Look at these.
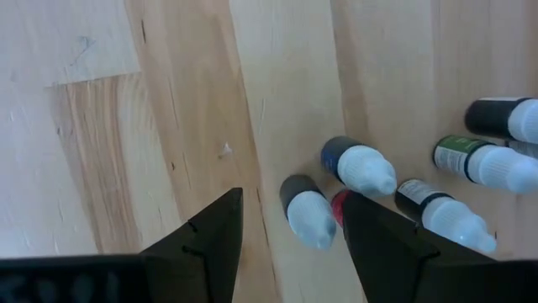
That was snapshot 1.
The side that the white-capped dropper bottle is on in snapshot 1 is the right.
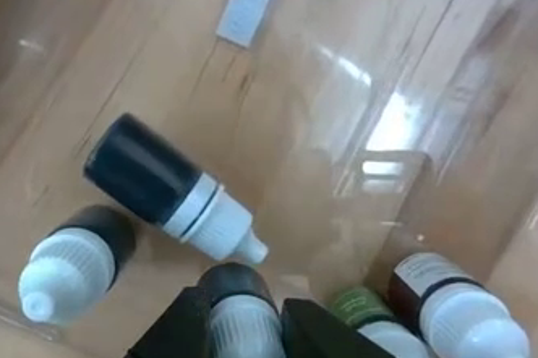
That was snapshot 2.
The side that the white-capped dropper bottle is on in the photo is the left.
